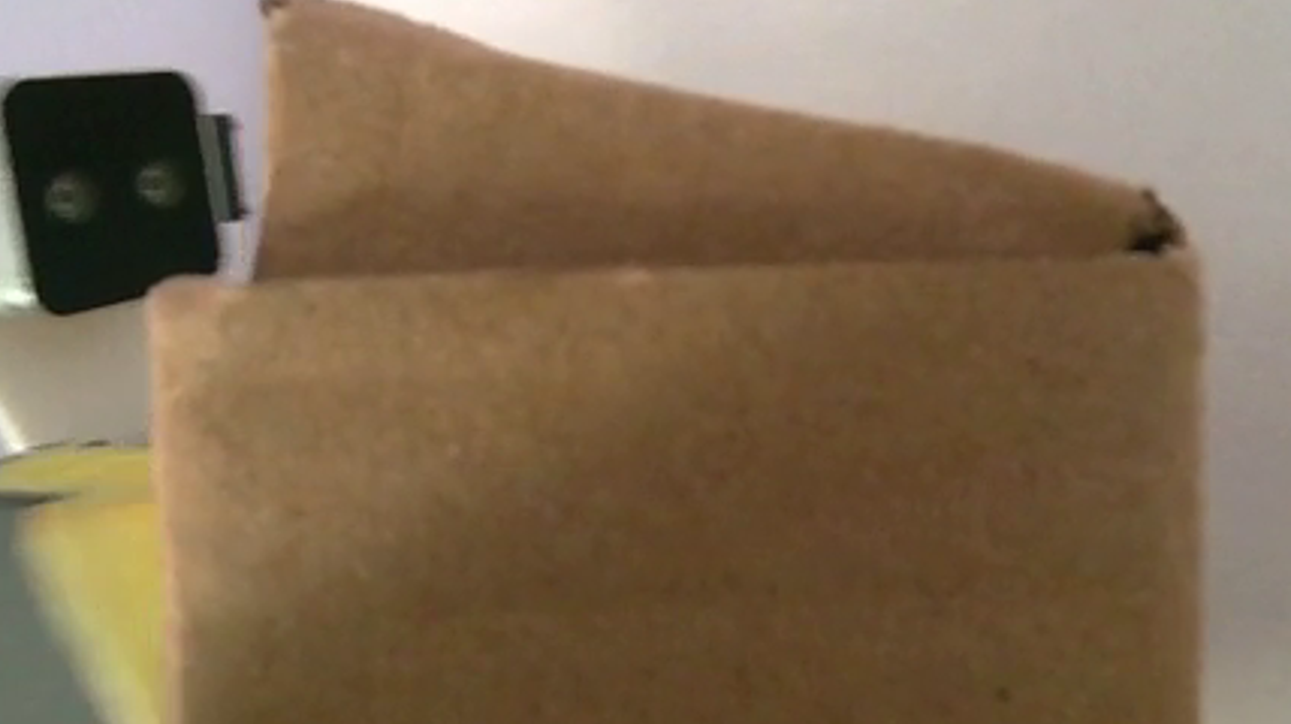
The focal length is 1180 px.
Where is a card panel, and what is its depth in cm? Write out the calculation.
Position in the image: (680, 662)
Edges: (167, 538), (1202, 538)
Size in the image = 1202 - 167 = 1035 px
Actual size ≈ 4.7 cm
Distance = focal length * actual size / size in the image = 1180 * 4.7 / 1035 = 5.4 cm
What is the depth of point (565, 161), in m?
0.058
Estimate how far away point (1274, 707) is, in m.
0.166
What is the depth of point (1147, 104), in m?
0.188
